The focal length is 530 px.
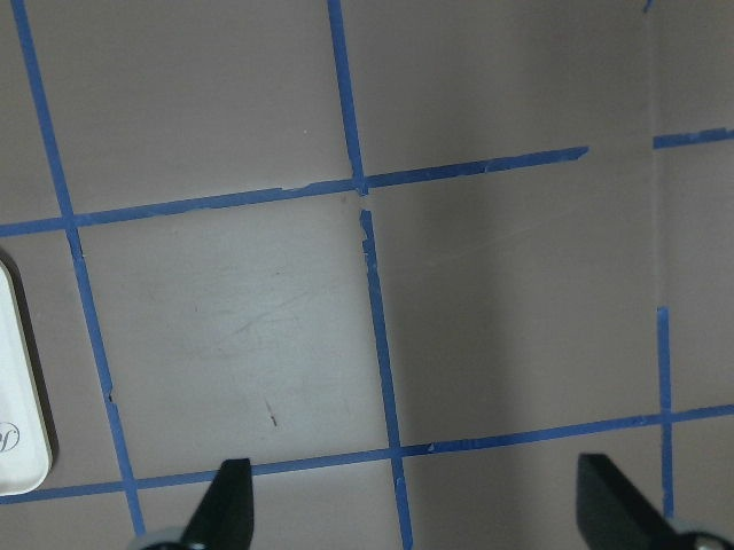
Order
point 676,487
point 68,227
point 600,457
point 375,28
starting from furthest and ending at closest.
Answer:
point 676,487, point 68,227, point 375,28, point 600,457

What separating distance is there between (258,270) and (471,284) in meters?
0.180

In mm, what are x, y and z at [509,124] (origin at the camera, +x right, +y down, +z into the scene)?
(112, -122, 426)

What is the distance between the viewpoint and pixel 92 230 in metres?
0.440

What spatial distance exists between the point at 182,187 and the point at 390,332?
0.211 metres

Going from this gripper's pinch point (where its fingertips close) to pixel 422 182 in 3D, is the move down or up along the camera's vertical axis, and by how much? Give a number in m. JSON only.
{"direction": "up", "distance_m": 0.135}

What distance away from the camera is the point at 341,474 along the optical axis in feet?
1.584

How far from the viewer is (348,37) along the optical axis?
413 mm

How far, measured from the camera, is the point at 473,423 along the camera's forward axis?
0.474 meters

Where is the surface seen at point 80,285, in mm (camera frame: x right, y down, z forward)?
(-244, 7, 449)

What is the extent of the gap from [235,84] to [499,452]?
386 millimetres

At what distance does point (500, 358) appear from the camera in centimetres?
46.3

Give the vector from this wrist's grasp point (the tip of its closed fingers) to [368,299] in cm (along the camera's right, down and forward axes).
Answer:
(-1.4, -3.8, 29.2)

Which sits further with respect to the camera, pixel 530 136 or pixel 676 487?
pixel 676 487

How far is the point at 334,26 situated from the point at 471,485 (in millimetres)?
409

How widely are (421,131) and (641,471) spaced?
0.364 metres

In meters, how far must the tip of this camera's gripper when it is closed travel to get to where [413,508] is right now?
0.365

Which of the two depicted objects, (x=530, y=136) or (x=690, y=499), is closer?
(x=530, y=136)

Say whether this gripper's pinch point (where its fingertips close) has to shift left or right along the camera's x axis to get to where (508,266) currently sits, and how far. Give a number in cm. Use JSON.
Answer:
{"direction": "right", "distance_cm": 10.4}

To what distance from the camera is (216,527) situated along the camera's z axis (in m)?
0.113

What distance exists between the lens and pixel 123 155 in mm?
429

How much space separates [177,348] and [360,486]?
0.675ft

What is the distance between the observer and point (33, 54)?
41.4 cm

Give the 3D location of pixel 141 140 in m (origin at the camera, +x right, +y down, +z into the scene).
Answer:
(-0.183, -0.110, 0.427)

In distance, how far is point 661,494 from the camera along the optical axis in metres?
0.488

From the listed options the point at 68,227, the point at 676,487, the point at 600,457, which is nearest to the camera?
the point at 600,457

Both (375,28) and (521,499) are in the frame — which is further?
(521,499)
